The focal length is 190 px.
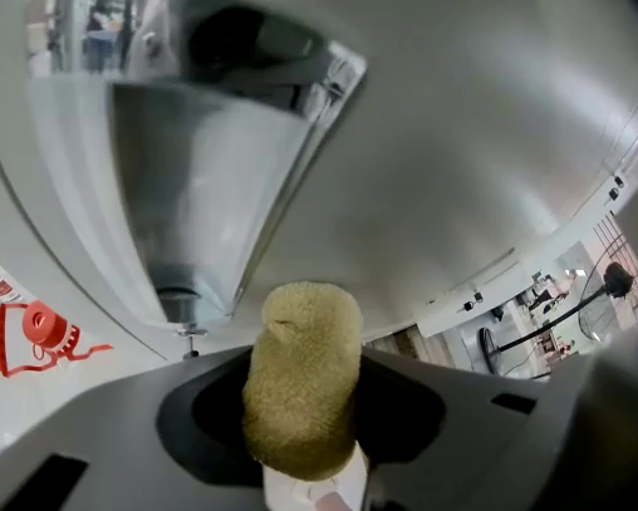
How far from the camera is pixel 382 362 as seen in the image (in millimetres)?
80

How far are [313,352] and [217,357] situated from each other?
4.8 cm

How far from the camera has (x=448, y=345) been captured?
3.361 ft

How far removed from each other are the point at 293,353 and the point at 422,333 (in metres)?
0.92

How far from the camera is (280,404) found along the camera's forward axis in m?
0.07

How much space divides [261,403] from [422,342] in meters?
1.10

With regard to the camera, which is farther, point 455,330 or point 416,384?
point 455,330

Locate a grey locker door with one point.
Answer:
(457, 124)

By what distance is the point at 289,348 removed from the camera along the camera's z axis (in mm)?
77

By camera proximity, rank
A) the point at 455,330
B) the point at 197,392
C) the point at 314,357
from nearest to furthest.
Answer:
the point at 197,392
the point at 314,357
the point at 455,330

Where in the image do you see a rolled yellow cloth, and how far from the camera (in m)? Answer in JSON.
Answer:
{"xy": [303, 374], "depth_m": 0.072}

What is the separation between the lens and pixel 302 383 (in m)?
0.07

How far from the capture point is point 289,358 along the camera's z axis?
7.5 cm

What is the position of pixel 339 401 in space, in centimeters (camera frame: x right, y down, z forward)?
(1.1, 6.6, 7.4)

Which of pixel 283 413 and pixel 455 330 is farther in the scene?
pixel 455 330

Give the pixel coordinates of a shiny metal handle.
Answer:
[191,148]

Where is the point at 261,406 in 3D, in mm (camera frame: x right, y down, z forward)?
(-23, 65, 67)

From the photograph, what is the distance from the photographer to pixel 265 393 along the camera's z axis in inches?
2.70

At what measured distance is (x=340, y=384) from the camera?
0.251ft
